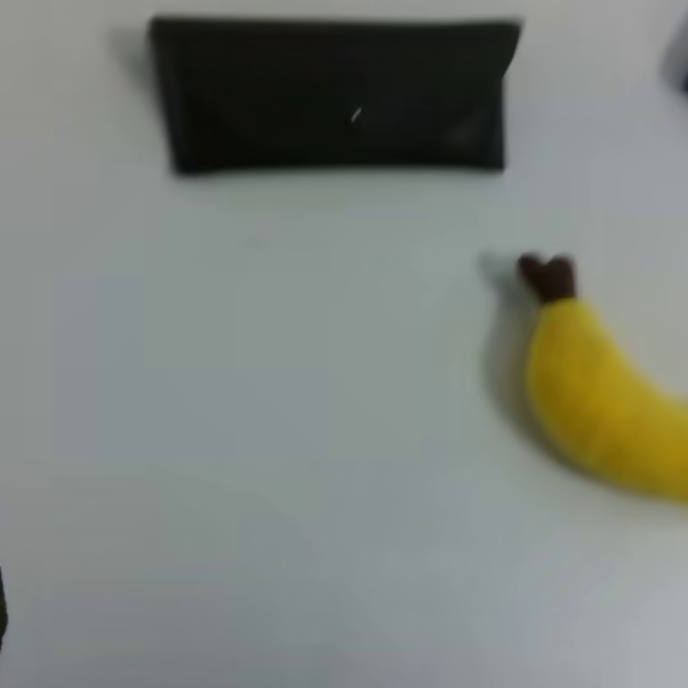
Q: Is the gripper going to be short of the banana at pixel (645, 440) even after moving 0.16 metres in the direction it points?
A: yep
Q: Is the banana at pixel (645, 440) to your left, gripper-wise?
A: nope
